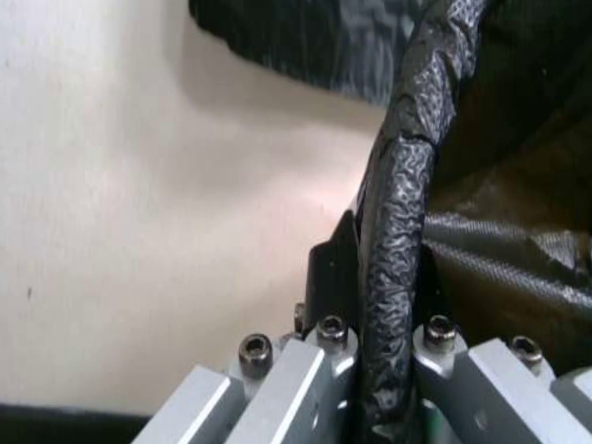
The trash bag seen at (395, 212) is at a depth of 101 mm.
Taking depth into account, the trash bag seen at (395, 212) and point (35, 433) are 457 mm apart.
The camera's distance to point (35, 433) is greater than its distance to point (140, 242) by 57 mm.
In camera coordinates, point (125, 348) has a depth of 397 mm.
